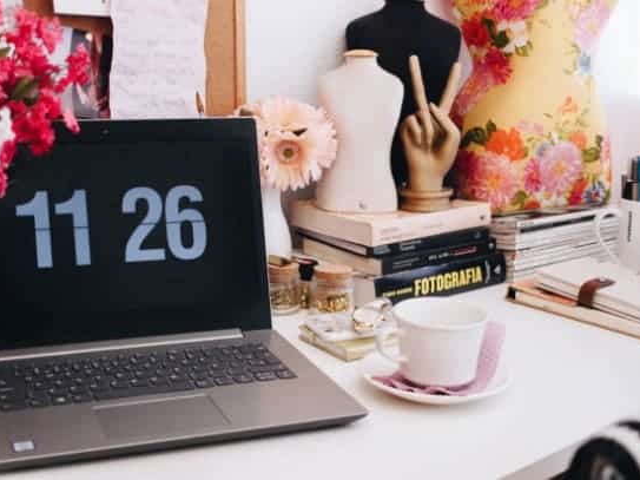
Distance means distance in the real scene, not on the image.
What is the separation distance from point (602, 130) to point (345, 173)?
45 centimetres

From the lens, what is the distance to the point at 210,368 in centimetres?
86

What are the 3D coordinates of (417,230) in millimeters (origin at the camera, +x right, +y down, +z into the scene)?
(132, -13, 1146)

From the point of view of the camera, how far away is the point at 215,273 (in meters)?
0.98

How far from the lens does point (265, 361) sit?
0.88 metres

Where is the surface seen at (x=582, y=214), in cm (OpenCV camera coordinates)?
(40, -4, 130)

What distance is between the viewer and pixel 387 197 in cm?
120

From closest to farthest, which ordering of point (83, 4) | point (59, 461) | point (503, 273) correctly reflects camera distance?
point (59, 461) → point (83, 4) → point (503, 273)

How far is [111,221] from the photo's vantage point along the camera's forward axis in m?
0.95

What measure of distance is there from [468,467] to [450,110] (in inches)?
30.0

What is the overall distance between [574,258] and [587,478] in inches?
37.4

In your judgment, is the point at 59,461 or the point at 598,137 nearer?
the point at 59,461

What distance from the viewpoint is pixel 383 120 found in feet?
3.86

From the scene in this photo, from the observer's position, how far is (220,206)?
1.00 metres

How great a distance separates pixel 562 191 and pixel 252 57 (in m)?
0.52

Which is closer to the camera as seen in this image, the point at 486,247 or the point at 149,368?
the point at 149,368

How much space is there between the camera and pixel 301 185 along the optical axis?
3.76 ft

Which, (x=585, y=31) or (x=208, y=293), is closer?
(x=208, y=293)

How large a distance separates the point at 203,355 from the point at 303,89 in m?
0.53

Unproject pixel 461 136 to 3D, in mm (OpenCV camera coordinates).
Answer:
(221, -162, 1330)

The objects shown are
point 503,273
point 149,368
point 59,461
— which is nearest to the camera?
point 59,461

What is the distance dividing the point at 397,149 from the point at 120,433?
703 millimetres

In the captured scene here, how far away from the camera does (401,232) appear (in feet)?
3.71
